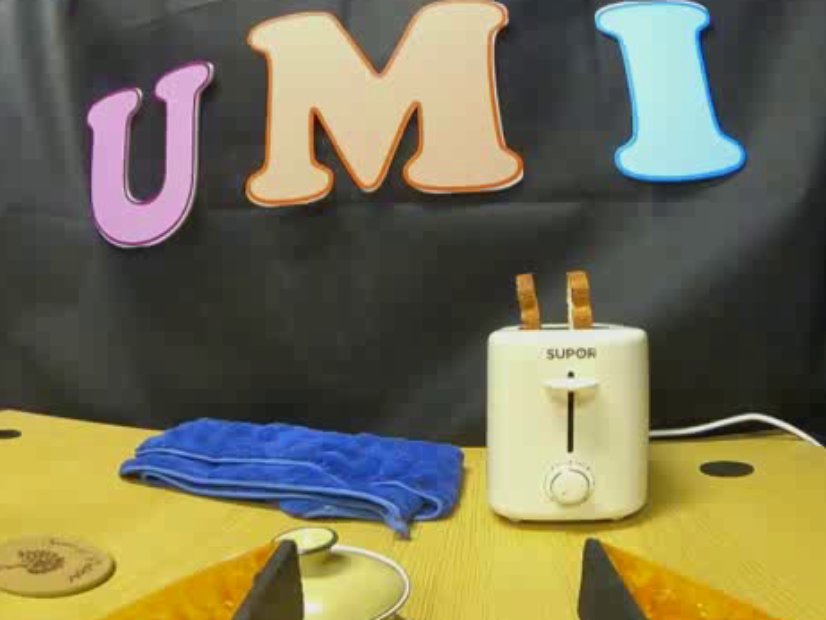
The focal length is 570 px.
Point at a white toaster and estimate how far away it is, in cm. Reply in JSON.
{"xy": [567, 398], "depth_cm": 41.8}
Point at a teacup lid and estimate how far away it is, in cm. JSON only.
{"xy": [352, 581], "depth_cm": 21.0}
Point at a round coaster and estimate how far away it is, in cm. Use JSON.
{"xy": [42, 563], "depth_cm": 28.0}
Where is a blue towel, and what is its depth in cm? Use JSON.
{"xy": [375, 479], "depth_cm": 48.8}
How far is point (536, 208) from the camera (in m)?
0.730
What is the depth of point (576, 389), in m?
0.412
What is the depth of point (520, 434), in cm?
43.3
